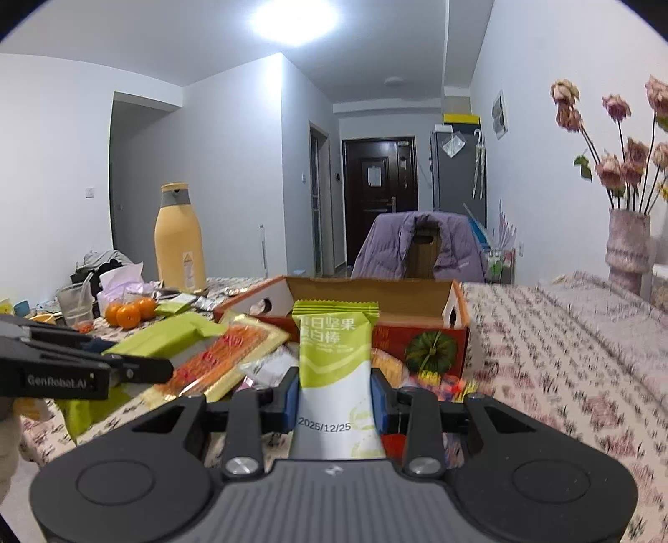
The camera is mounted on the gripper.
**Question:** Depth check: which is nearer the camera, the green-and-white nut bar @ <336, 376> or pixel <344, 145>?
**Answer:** the green-and-white nut bar @ <336, 376>

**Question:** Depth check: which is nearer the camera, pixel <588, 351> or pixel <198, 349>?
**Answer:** pixel <198, 349>

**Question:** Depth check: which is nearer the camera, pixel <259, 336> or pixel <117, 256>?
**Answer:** pixel <259, 336>

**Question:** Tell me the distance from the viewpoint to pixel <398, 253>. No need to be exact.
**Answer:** Its depth is about 52 inches.

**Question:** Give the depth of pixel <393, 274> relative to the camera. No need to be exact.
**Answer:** Roughly 52 inches from the viewpoint.

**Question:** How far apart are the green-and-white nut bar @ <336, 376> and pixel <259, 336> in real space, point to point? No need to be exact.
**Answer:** About 9 inches, straight-line.

